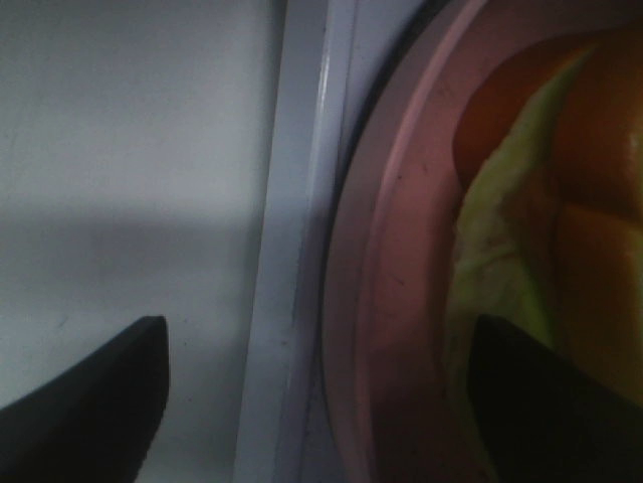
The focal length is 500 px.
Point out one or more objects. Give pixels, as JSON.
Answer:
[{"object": "sandwich", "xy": [593, 200]}]

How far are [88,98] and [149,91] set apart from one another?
0.017 meters

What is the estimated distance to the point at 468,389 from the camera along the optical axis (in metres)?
0.124

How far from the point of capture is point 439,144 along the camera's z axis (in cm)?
14.2

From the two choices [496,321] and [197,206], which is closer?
[496,321]

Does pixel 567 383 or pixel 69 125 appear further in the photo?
pixel 69 125

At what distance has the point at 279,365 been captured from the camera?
14.3cm

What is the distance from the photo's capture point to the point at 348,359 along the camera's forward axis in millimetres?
108

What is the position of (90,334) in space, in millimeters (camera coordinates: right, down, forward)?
(-73, 36, 161)

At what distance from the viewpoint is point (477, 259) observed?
0.130m

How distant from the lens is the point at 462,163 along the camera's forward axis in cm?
14.2

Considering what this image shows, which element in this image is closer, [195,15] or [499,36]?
[499,36]

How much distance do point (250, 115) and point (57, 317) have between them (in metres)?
0.089

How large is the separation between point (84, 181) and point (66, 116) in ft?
0.064

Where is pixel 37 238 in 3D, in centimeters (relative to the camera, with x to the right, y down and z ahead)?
(-8.4, 0.5, 14.9)

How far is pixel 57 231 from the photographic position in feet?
0.497

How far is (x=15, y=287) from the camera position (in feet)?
0.487

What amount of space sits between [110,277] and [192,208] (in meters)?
0.034
